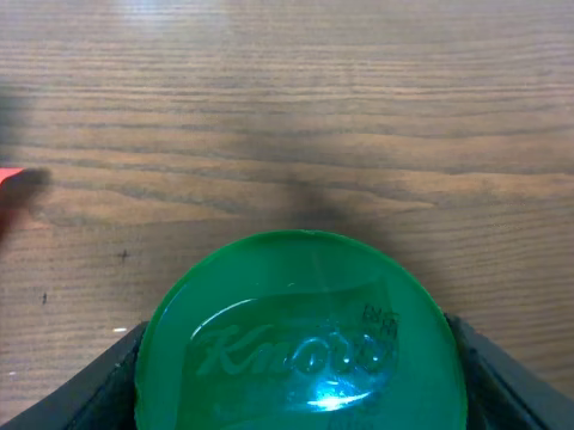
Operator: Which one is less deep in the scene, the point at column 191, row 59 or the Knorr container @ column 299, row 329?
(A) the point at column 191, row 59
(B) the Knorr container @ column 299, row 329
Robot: (B)
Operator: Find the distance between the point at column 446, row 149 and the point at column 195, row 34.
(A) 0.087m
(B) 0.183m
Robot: (B)
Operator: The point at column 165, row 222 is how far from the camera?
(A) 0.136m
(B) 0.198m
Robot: (B)
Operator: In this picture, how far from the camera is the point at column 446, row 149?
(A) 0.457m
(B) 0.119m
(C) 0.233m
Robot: (C)
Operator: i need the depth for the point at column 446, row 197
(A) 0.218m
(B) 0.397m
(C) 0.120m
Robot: (A)
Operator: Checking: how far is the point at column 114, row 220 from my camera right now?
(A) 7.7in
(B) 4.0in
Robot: (A)
